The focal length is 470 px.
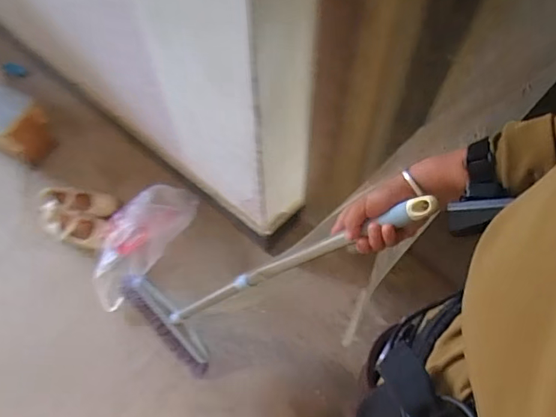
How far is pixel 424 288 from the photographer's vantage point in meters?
1.362

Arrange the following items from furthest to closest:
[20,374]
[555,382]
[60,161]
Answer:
[60,161]
[20,374]
[555,382]

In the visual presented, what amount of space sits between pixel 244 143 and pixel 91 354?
0.782 meters

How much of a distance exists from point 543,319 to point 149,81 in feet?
3.390

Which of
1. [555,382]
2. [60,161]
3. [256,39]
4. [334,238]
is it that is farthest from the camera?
[60,161]

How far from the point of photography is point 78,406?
4.259 ft

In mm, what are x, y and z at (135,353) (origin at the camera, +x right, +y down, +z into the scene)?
(-401, 410, 1323)

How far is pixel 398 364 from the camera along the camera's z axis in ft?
1.162

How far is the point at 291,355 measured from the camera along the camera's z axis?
1.292 metres

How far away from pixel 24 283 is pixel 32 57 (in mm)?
734

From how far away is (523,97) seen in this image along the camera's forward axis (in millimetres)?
527

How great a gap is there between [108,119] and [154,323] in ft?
2.222

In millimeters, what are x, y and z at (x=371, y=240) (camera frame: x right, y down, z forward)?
(107, 37, 535)

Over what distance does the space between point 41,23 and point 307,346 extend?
1.197 meters

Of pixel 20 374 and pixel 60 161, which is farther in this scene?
pixel 60 161

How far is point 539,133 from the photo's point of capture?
441 millimetres

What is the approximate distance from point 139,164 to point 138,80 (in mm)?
559

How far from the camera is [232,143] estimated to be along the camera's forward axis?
42.11 inches

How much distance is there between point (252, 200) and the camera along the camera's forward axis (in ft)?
4.045

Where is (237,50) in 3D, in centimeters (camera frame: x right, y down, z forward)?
(-7.2, -28.2, 86.0)

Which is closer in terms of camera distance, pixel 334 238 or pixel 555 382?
pixel 555 382

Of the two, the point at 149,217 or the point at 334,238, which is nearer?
the point at 334,238

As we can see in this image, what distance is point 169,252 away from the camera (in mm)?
1365
